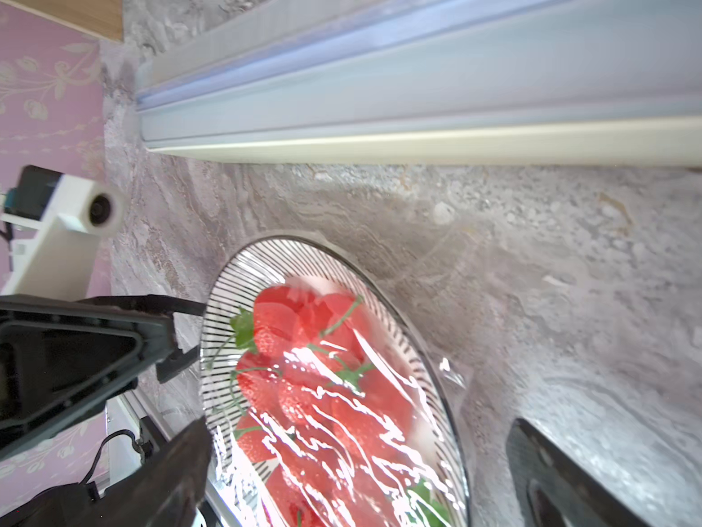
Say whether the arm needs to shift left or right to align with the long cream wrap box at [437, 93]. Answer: right
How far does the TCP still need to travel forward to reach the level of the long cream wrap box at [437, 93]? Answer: approx. 3.0 cm
